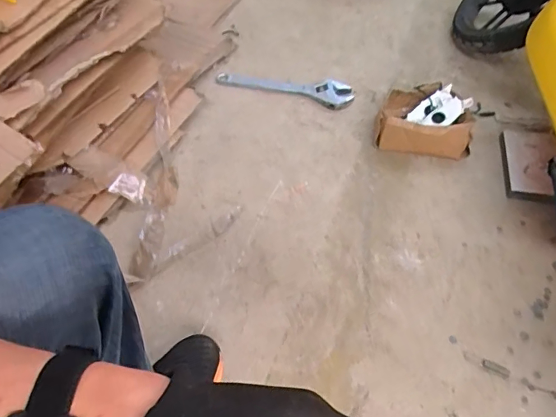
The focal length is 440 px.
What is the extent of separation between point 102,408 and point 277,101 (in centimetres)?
96.6

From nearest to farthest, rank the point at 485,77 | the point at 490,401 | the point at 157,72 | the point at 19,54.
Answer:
the point at 490,401 < the point at 19,54 < the point at 157,72 < the point at 485,77

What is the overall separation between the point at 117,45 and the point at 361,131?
56.0 cm

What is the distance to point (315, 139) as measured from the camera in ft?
3.41

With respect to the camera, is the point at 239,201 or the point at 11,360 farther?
the point at 239,201

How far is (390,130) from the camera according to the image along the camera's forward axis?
37.52 inches

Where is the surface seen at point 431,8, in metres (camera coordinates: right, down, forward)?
(0.472, -0.615, 1.368)

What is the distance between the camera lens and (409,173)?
96.3 cm

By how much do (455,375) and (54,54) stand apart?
0.89m

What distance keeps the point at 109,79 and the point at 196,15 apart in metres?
0.36

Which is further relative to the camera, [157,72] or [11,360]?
[157,72]

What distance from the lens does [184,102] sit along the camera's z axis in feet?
3.45

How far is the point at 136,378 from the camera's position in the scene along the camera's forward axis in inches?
9.30

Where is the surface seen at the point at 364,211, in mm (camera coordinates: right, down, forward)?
(172, 6, 889)

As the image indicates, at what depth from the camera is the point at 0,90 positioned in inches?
29.16

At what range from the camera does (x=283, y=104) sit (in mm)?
1097

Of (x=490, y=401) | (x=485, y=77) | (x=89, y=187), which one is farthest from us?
(x=485, y=77)

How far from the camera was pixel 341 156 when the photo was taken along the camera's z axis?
3.326 feet

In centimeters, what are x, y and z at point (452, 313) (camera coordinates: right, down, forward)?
(30.4, 18.2, 77.4)

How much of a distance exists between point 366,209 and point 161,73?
1.884 ft

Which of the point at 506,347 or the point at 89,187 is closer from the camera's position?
the point at 506,347

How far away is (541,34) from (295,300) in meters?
0.72

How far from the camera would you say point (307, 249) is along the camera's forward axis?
86.8cm
